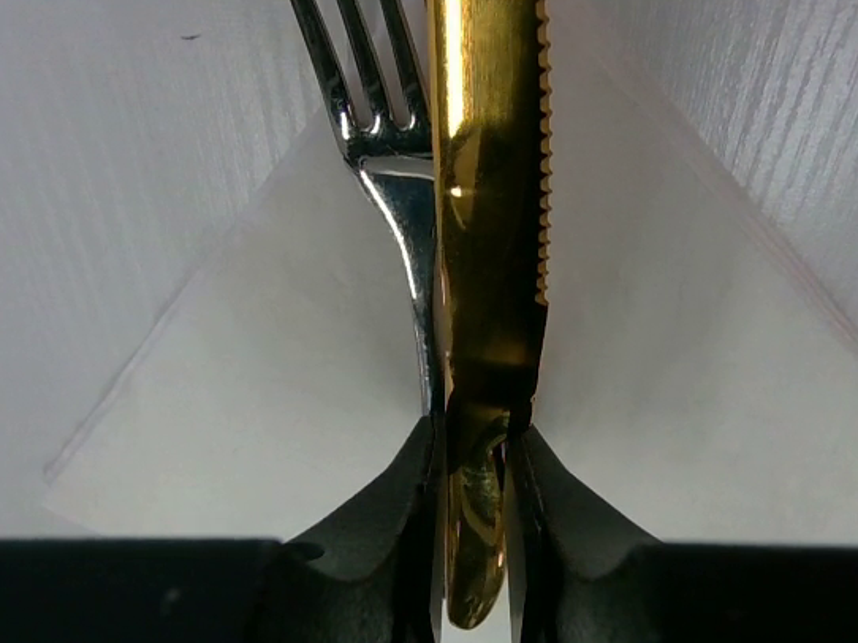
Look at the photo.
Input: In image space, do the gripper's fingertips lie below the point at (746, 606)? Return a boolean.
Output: False.
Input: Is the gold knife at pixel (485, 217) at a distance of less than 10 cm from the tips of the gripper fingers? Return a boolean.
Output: True
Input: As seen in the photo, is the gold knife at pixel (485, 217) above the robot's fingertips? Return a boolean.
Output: True.
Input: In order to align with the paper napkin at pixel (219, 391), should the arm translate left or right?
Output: Left, no doubt.
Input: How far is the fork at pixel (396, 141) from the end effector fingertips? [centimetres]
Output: My estimate: 7.0 cm.
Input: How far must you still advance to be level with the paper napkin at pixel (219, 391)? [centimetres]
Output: About 1.8 cm.
